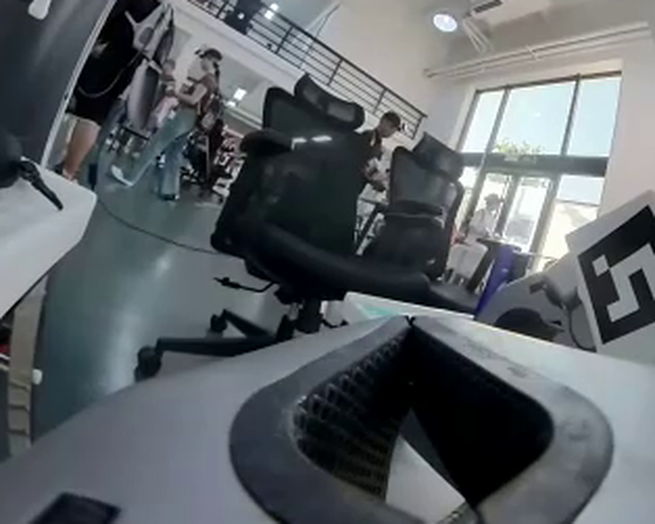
Q: Checking: how far is the surface at 432,46 from the surface at 441,213?
A: About 689 centimeters.
Q: Of the surface at 299,224 and the surface at 499,3, which sits deeper in the scene?
A: The surface at 499,3.
Q: From the camera's point of view, is the surface at 307,232 more than 82 centimeters away? True or false?
A: True.
Q: So which is further, the surface at 441,213 or the surface at 472,55?
A: The surface at 472,55.
Q: Compare the depth of the surface at 432,46 and the surface at 497,172; which is closer to the camera?
A: The surface at 497,172.
Q: Estimate the true distance between the surface at 299,224 and the surface at 472,55.
A: About 648 centimeters.
